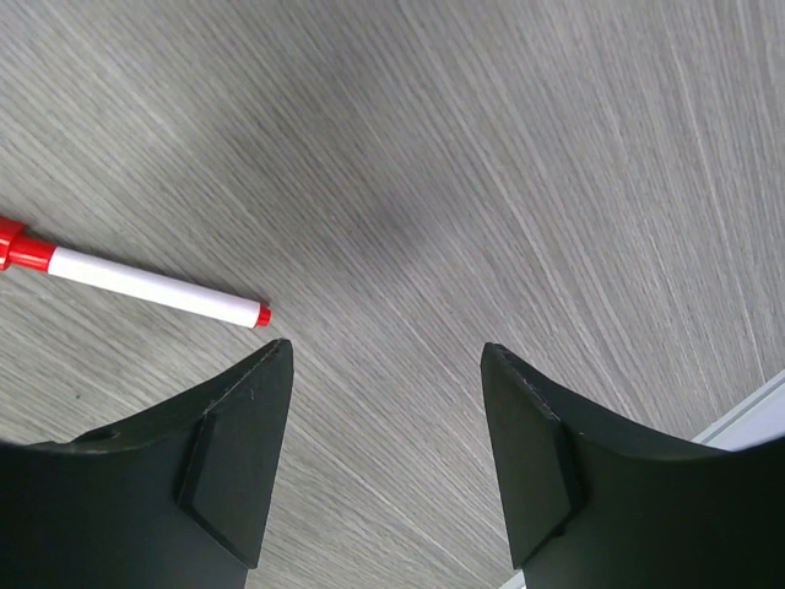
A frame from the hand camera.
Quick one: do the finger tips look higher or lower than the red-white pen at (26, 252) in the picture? lower
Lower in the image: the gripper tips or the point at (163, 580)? the point at (163, 580)
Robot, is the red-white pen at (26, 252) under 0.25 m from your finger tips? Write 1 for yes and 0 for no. 1
